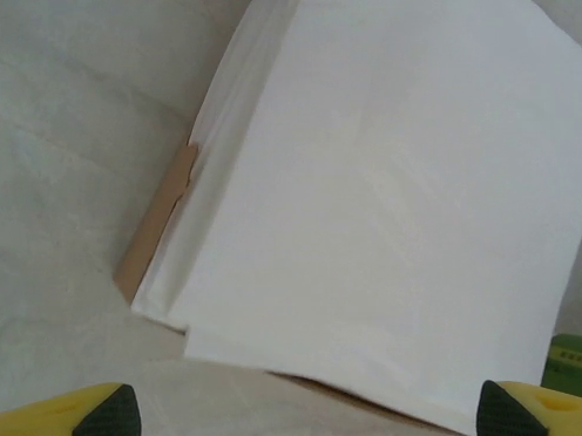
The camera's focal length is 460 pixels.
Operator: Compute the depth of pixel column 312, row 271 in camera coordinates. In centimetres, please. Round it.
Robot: about 18 centimetres
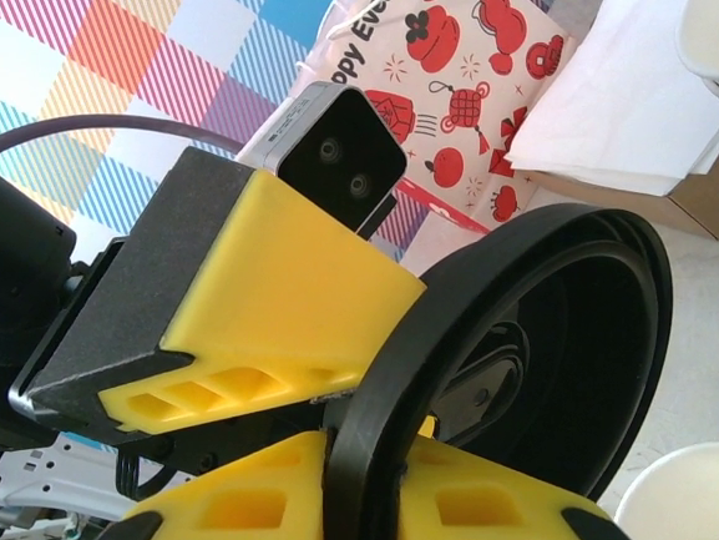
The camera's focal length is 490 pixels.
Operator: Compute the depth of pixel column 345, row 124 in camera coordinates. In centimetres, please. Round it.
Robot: about 16 centimetres
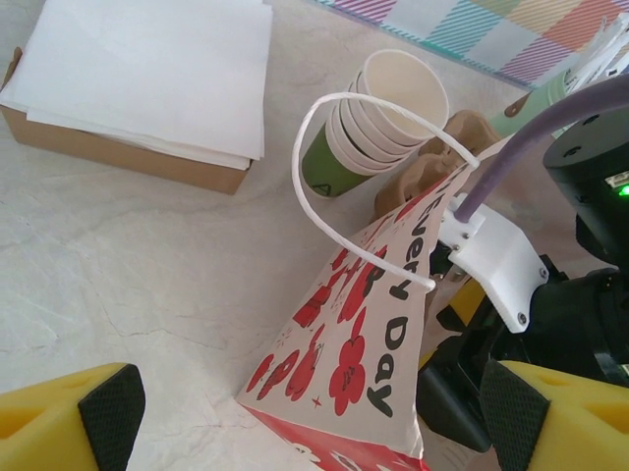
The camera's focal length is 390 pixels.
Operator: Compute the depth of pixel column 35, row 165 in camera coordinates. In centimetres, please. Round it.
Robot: about 35 centimetres
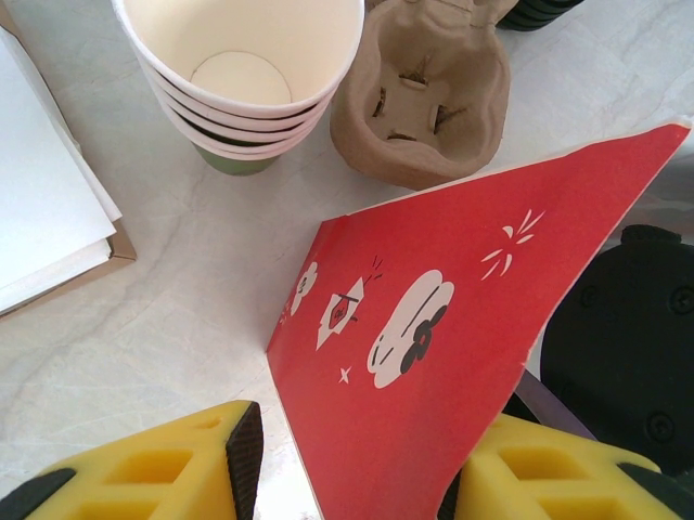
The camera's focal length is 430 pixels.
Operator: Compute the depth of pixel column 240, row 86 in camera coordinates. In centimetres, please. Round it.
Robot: about 25 centimetres
